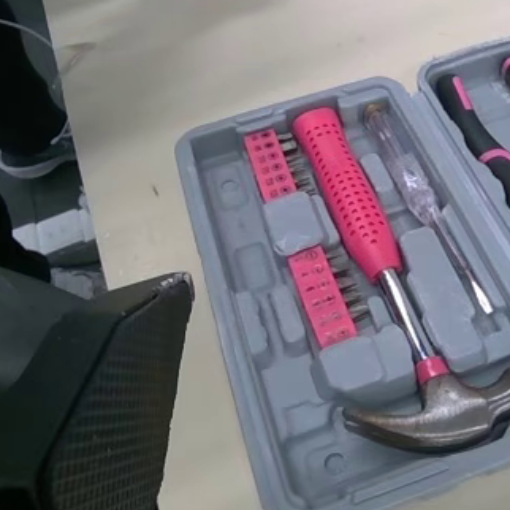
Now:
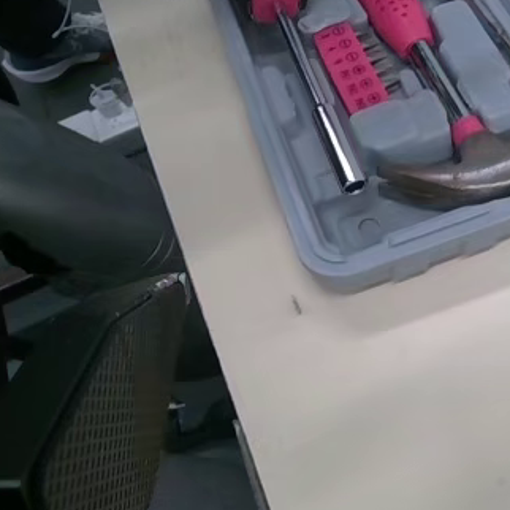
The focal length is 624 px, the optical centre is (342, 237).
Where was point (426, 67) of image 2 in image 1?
[394, 299]
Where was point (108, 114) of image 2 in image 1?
hidden
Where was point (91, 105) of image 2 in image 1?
[78, 205]
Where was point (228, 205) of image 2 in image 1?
[199, 431]
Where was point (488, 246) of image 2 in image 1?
[449, 492]
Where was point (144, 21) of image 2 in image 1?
[128, 220]
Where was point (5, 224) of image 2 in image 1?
out of view
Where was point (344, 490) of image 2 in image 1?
out of view
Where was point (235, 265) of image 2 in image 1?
[202, 500]
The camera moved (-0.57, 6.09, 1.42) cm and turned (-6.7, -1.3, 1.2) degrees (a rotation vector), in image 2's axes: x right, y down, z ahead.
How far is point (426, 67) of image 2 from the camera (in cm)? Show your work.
Same point in image 1: (394, 299)
Lens distortion: small
Corrected for the turn = (394, 299) rotated by (6.7, 1.3, -1.2) degrees = (409, 225)
Shift in y = 225 - 67 = 158 px
Pixels from centre = 225 - 237 = -12 px
Depth = (focal length · move down - pixels from centre · move ahead) / shift = (624 · 6.09 - (-12) · 1.42) / 158 = (3800.16 - (-17.04)) / 158 = 3817.2 / 158 = 24.2 cm
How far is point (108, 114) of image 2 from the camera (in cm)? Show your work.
Same point in image 1: hidden, so can't triangulate
Estimated depth ≈ 120.7 cm
